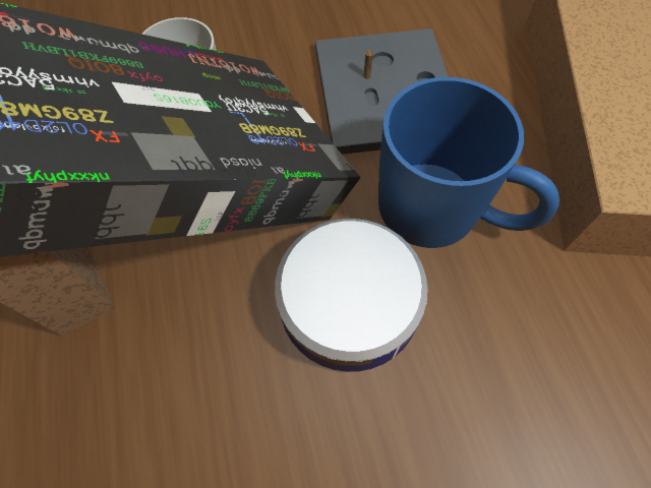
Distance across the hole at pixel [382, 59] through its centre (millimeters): 17
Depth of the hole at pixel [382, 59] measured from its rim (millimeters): 4
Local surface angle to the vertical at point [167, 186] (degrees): 0
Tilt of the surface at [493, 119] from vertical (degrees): 1
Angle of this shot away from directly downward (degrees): 27
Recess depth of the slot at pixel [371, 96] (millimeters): 4
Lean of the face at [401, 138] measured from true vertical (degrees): 3
